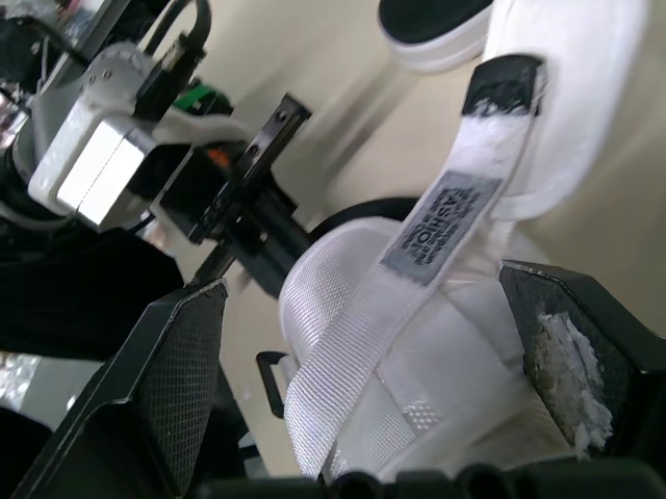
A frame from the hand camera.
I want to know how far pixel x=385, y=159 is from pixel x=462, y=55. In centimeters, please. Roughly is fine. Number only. 7
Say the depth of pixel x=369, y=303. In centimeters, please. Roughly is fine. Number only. 11
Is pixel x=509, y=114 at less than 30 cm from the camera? yes
